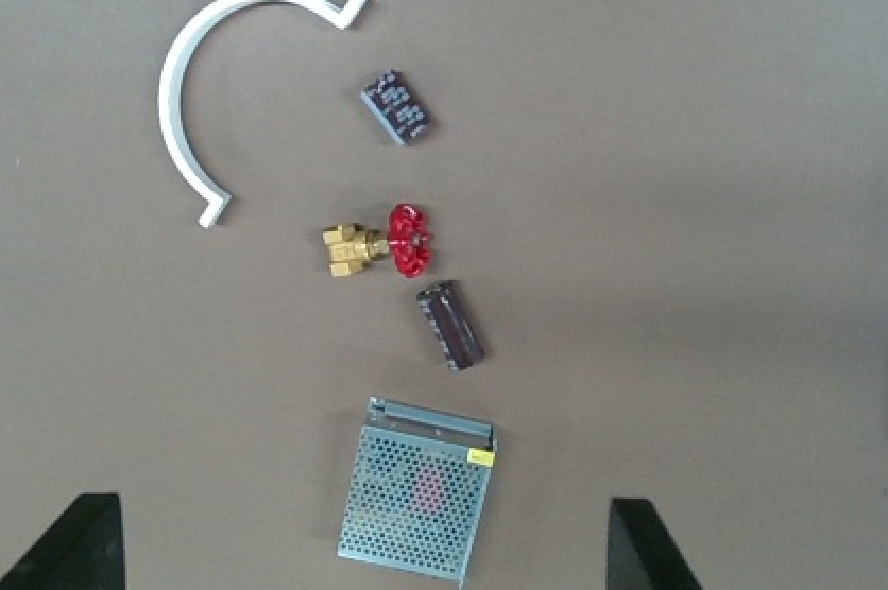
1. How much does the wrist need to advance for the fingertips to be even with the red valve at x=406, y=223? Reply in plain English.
Only counting the approach direction, the red valve at x=406, y=223 is forward of the fingertip plane by 16.1 in.
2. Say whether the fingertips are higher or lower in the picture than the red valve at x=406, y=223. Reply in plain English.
In the picture, the fingertips appear lower than the red valve at x=406, y=223.
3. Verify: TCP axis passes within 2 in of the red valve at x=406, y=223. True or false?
True
